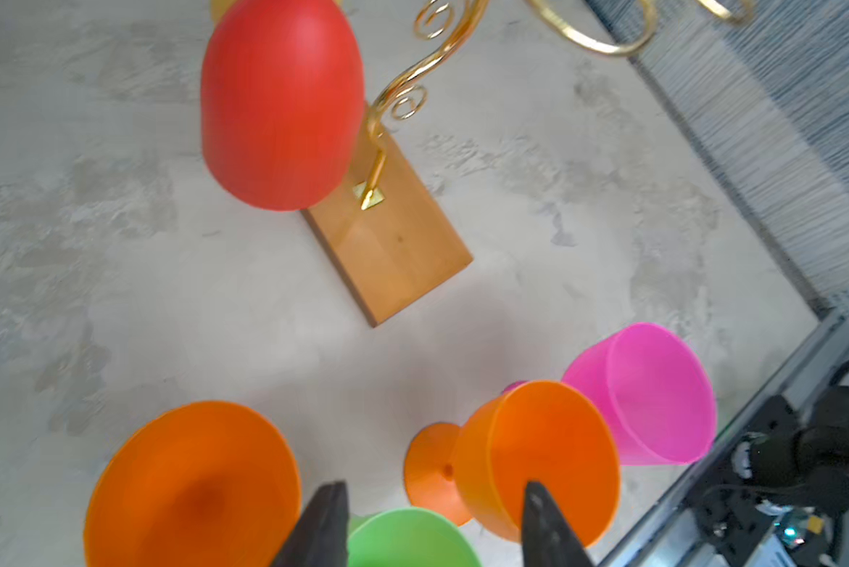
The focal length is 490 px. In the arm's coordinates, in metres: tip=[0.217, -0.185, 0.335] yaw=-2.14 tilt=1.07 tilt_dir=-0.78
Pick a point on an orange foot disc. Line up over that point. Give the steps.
Orange foot disc: pixel (431, 488)
Going straight down, the gripper lands at: (267, 552)
Error right in the picture ≈ 0.122 m
Error up in the picture ≈ 0.040 m
Picture right, in the arm's axes = (cos(yaw), sin(yaw)) = (cos(-2.14), sin(-2.14)) = (-0.539, -0.842)
Picture up, in the arm's axes = (-sin(yaw), cos(yaw)) = (0.842, -0.539)
Move = error right * picture right + error up * picture up = 0.122 * (-0.539, -0.842) + 0.040 * (0.842, -0.539) = (-0.032, -0.124) m
Goal = tip + move = (0.217, -0.185) + (-0.032, -0.124) = (0.185, -0.309) m
Length of the move = sqrt((-0.032)^2 + (-0.124)^2) = 0.128 m
Lined up before the move (within 0.02 m)? 0.128 >= 0.02, so no
